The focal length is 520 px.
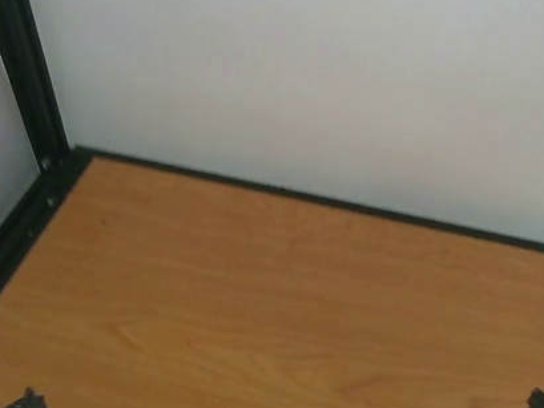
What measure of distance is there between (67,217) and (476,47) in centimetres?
41.9

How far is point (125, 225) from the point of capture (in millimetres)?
534

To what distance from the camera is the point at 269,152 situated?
1.877 feet

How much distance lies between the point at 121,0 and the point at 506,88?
35.6 cm

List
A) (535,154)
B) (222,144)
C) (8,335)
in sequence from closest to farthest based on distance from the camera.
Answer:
(8,335), (535,154), (222,144)

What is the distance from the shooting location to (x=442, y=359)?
45.1 centimetres

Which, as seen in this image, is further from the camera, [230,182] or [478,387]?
[230,182]

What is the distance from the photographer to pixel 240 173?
23.77 inches

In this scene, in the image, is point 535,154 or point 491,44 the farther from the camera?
point 535,154

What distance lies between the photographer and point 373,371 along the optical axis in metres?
0.438

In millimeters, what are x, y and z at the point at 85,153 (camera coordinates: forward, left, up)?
(622, 220, 59)

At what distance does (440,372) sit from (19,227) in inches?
17.19

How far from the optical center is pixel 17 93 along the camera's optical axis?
0.558 m

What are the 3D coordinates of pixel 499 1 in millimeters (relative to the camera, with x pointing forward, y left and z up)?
(417, -180, 160)

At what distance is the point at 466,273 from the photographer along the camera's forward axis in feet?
1.727

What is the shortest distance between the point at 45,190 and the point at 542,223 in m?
0.545

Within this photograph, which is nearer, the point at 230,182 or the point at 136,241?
the point at 136,241

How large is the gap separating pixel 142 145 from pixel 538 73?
41.2cm

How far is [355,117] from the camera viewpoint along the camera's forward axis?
51.9cm

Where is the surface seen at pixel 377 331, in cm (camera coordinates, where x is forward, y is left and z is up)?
(46.7, -9.6, -11.7)

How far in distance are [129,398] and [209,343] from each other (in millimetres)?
79

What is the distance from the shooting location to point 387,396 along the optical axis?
42.2 centimetres

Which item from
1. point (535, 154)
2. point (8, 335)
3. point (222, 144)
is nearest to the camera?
point (8, 335)
